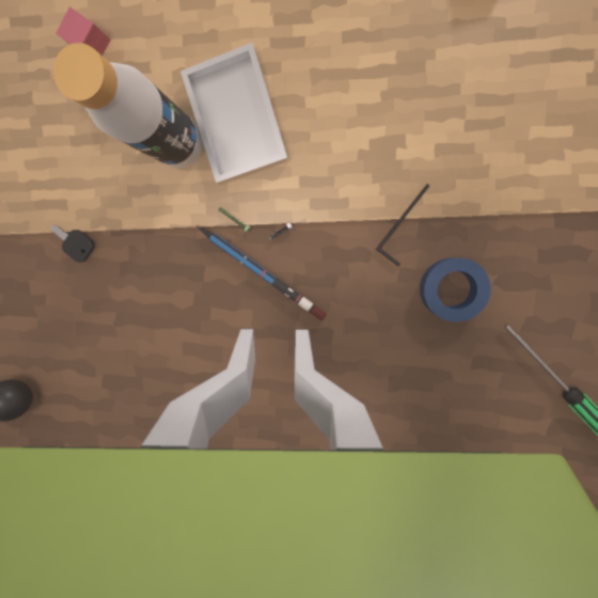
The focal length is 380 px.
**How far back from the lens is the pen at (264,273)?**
335 millimetres

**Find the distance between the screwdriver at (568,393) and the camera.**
319 millimetres

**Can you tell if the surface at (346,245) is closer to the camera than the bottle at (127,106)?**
no

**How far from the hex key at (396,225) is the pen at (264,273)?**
122 millimetres

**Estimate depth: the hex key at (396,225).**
323 millimetres

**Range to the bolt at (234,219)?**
336 millimetres

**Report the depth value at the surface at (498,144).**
310 millimetres

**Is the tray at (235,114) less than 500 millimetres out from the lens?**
yes

